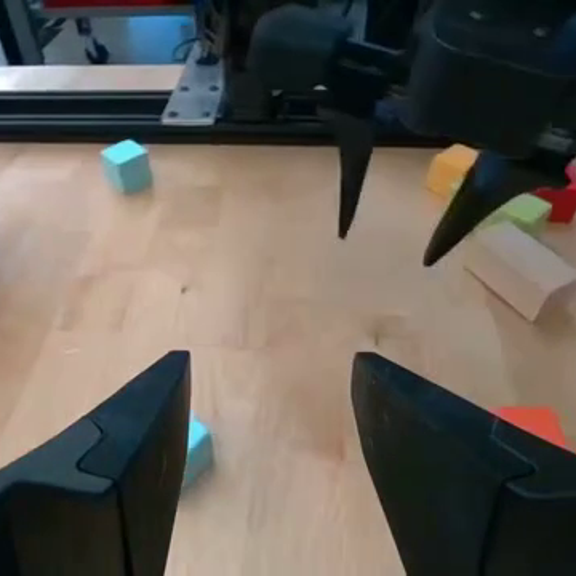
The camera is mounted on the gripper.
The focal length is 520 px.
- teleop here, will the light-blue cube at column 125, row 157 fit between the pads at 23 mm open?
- No
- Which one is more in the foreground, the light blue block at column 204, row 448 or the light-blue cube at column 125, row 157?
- The light blue block
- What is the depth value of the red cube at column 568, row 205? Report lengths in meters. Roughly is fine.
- 0.37 m
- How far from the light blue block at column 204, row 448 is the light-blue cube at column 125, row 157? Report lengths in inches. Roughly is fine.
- 10 in
